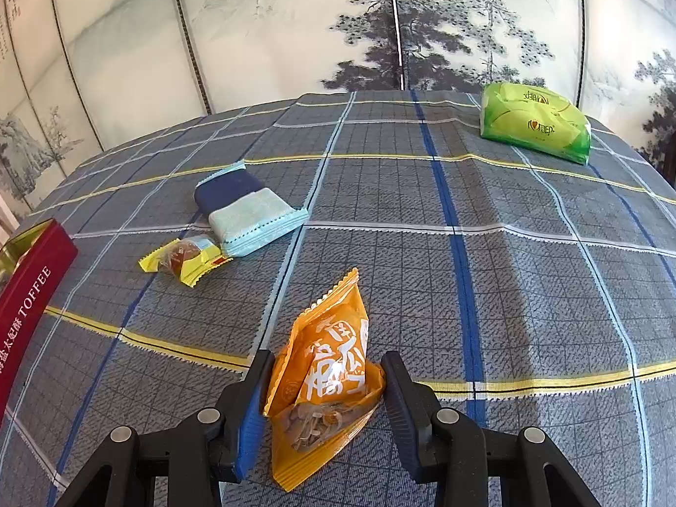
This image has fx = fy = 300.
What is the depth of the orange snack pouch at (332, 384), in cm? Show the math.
Physical size ≈ 3.9 cm
Edges: (276, 358), (376, 405)
Apparent size = √((376 − 276)² + (405 − 358)²) = 110 px
Depth = focal length × physical size ÷ apparent size = 300 × 3.9 ÷ 110 = 10.6 cm
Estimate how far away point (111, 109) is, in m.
0.666
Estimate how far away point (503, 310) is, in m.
0.139
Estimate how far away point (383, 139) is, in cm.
29.8
